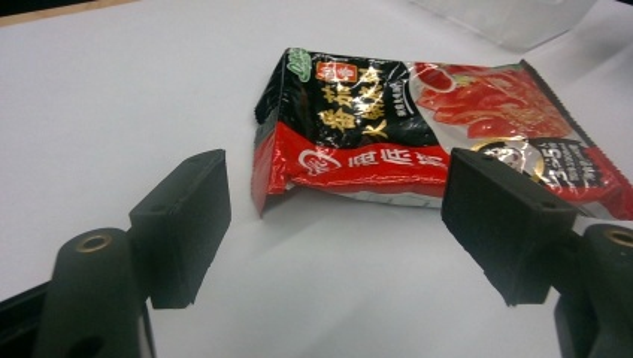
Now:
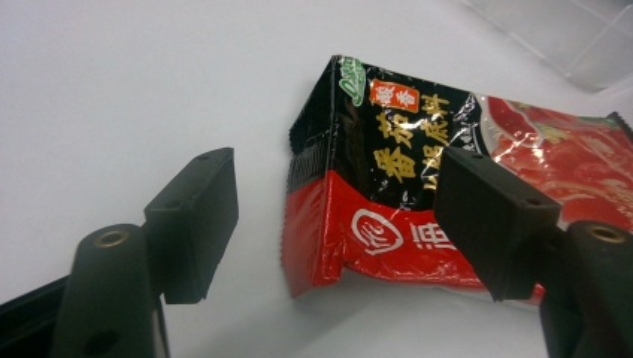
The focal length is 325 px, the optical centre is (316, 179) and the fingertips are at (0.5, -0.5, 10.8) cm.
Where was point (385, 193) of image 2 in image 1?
[329, 139]
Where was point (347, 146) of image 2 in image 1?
[294, 109]
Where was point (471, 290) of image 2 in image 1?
[391, 189]
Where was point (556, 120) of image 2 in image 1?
[471, 71]
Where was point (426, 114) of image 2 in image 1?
[364, 82]
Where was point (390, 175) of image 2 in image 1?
[333, 127]
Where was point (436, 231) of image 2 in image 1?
[366, 157]
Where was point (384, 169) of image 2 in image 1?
[328, 124]
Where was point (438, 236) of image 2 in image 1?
[367, 160]
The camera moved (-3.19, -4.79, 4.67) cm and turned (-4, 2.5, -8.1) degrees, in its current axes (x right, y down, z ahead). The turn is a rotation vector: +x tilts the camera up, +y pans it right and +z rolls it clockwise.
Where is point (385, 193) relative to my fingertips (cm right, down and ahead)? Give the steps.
Same point in image 1: (329, 139)
Lens distortion: small
With the camera's turn undone = (329, 139) rotated by (4, -2.5, 8.1) degrees = (322, 117)
Parallax in y = 117 − 193 = -76 px
Pixels from centre = 117 − 179 = -62 px
Depth = (focal length × move down − pixels from centre × move ahead) ÷ parallax = (325 × (-4.79) − (-62) × 4.67) ÷ (-76) = (-1556.75 − (-289.54)) ÷ (-76) = -1267.21 ÷ (-76) = 16.7 cm
Right of the camera = (x − centre x) × depth ÷ focal length = (385 − 316) × 16.7 ÷ 325 = 3.5 cm
Down from the camera = (y − centre y) × depth ÷ focal length = (193 − 179) × 16.7 ÷ 325 = 0.7 cm
Offset = (right, down, depth) − fingertips = (3.5, 0.7, 16.7) − (0.5, -0.5, 10.8) = (3.0, 1.2, 5.9) cm
Would the fingertips close on that exact spot? no
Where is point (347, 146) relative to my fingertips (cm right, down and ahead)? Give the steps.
Same point in image 1: (294, 109)
Lens distortion: small
With the camera's turn undone = (294, 109) rotated by (4, -2.5, 8.1) degrees = (291, 81)
Parallax in y = 81 − 146 = -65 px
Pixels from centre = 81 − 179 = -98 px
Depth = (focal length × move down − pixels from centre × move ahead) ÷ parallax = (325 × (-4.79) − (-98) × 4.67) ÷ (-65) = (-1556.75 − (-457.66)) ÷ (-65) = -1099.09 ÷ (-65) = 16.9 cm
Right of the camera = (x − centre x) × depth ÷ focal length = (347 − 316) × 16.9 ÷ 325 = 1.6 cm
Down from the camera = (y − centre y) × depth ÷ focal length = (146 − 179) × 16.9 ÷ 325 = -1.7 cm
Offset = (right, down, depth) − fingertips = (1.6, -1.7, 16.9) − (0.5, -0.5, 10.8) = (1.1, -1.2, 6.1) cm
Would the fingertips close on that exact spot? no
